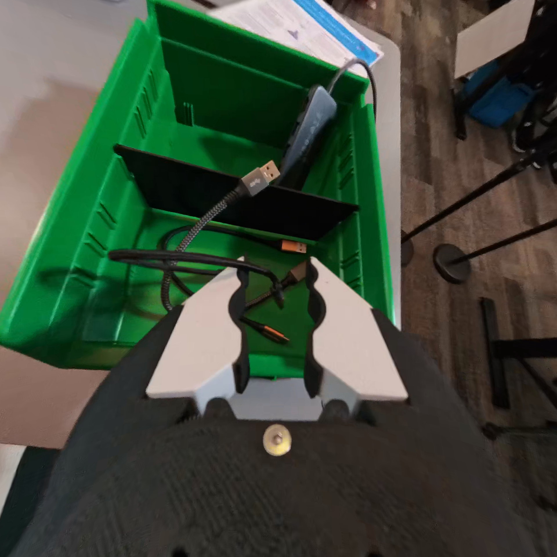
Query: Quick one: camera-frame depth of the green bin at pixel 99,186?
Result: 15.7 cm
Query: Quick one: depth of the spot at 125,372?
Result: 6.8 cm
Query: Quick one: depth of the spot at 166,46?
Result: 22.0 cm
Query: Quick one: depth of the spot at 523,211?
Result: 174.1 cm
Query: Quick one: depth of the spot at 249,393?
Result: 21.7 cm
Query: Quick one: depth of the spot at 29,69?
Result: 25.4 cm
